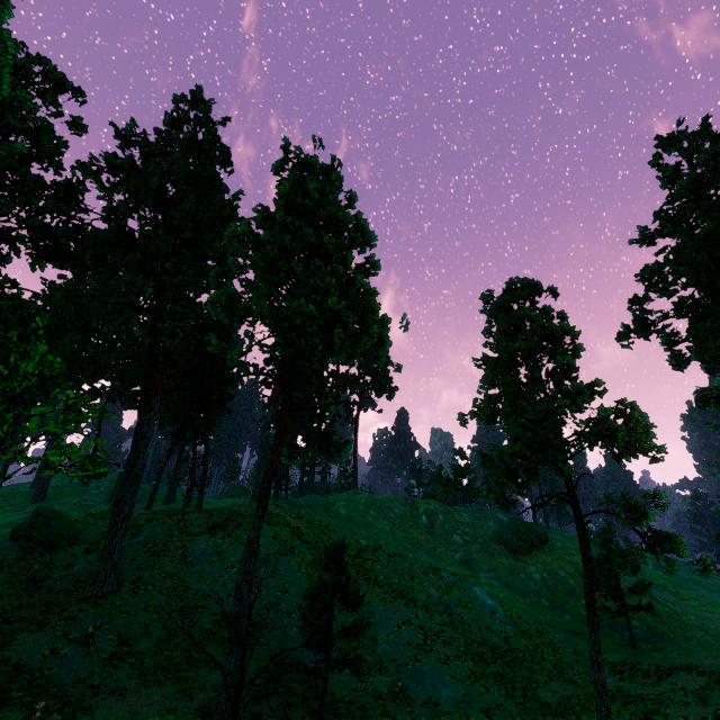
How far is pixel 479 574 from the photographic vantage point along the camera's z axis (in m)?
36.9

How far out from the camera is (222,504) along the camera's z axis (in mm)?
56875

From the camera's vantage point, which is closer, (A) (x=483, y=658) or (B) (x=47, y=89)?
(A) (x=483, y=658)

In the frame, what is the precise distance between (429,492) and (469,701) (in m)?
33.4

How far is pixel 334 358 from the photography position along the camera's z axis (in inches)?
586

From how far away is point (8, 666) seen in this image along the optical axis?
12.0 metres

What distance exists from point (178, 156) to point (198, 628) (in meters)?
25.1

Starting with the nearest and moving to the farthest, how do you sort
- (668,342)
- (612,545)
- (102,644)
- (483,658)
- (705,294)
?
(102,644)
(612,545)
(483,658)
(705,294)
(668,342)

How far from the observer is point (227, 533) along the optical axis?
24.8 m

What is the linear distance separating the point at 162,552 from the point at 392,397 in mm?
41197

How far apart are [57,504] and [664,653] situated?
194ft

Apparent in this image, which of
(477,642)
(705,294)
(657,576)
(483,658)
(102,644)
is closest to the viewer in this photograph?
(102,644)

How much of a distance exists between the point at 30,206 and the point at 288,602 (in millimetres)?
29840

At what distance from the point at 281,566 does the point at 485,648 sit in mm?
14947

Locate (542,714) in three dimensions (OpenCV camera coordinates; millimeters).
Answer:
(9863, 19149, 19422)

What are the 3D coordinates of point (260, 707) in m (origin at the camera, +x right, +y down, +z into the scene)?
(-3.70, 12.90, 13.38)

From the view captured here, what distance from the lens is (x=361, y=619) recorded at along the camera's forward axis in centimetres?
1504

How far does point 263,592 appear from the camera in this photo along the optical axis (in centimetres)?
2078

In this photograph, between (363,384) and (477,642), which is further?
(363,384)

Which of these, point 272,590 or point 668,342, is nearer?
point 272,590

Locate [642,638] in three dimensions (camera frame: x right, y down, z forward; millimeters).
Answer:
(23566, 23191, 29984)

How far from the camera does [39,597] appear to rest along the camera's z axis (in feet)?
56.5

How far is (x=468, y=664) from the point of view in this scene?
21.7 metres
